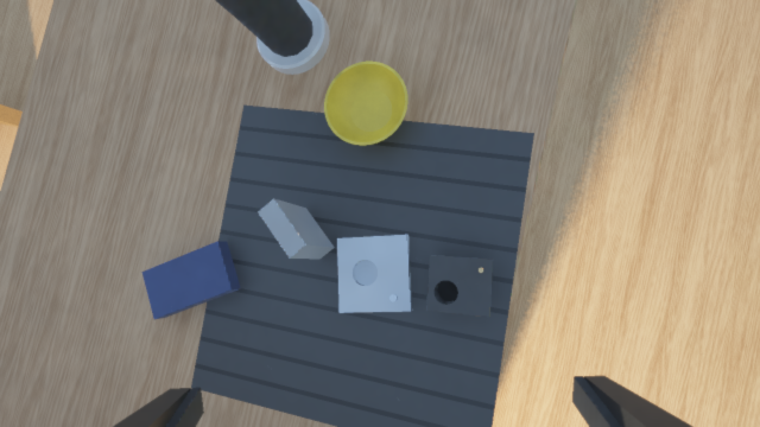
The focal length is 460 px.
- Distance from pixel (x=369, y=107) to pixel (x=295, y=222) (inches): 6.7 inches
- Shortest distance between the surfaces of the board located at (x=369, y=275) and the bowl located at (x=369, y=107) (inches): 4.0 inches
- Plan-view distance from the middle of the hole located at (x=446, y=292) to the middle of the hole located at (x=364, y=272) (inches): 3.7 inches
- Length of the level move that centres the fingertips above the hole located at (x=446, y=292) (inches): 0.6 inches
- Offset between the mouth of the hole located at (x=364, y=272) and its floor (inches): 0.3 inches
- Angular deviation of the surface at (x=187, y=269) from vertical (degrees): 90 deg
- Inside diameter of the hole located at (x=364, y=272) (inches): 1.2 inches
